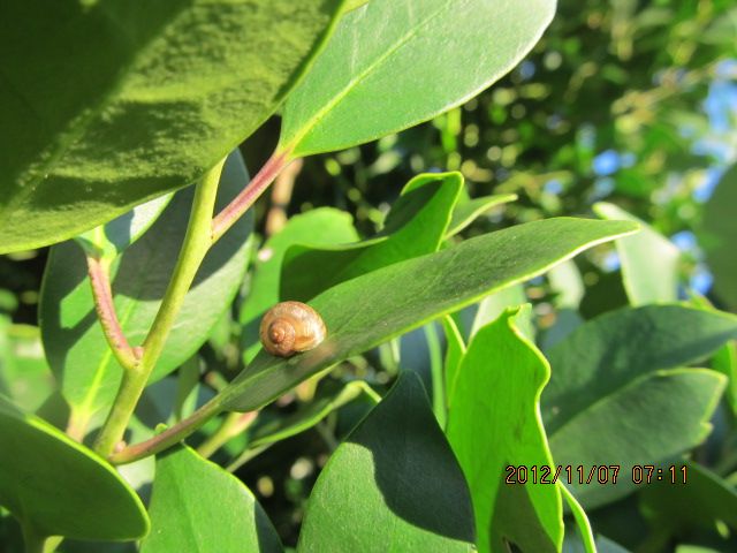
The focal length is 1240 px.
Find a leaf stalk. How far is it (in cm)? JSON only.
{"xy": [164, 313], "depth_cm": 23.9}
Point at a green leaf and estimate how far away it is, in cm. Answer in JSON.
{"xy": [416, 297], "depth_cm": 22.3}
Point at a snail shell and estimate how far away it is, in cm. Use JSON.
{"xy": [291, 328], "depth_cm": 23.8}
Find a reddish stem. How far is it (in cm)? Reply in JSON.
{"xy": [166, 436], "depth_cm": 24.6}
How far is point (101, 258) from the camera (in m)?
0.26
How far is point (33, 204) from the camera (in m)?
0.21
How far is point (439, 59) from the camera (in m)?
0.27
